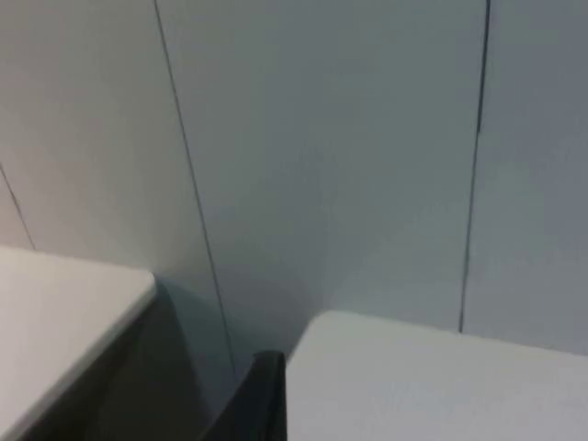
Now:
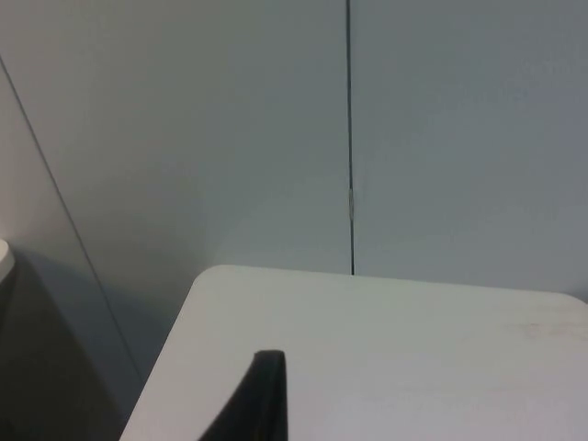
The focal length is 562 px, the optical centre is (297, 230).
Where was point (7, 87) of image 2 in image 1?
[179, 142]
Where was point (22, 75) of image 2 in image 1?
[193, 133]
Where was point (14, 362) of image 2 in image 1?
[135, 384]
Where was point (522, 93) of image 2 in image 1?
out of view
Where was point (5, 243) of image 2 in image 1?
[151, 273]
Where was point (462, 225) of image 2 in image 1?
[573, 289]
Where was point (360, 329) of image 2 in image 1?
[466, 381]
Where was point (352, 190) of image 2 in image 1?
[466, 248]
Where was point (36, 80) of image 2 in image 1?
[203, 137]
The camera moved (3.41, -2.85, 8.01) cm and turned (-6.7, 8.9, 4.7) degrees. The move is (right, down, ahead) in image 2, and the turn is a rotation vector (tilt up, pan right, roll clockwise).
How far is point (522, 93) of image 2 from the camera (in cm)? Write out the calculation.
In image 1: out of view, so can't triangulate
Estimated depth ≈ 53.4 cm
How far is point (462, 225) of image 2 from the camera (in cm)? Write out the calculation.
In image 1: (573, 289)
Lens distortion: small
Corrected for the turn = (573, 289) rotated by (6.7, -8.9, -4.7) degrees = (472, 204)
Shift in y = 204 − 225 = -21 px
Pixels from centre = 204 − 230 = -26 px
Depth = (focal length × move down − pixels from centre × move ahead) / shift = (562 × (-2.85) − (-26) × 8.01) / (-21) = (-1601.7 − (-208.26)) / (-21) = -1393.44 / (-21) = 66.4 cm
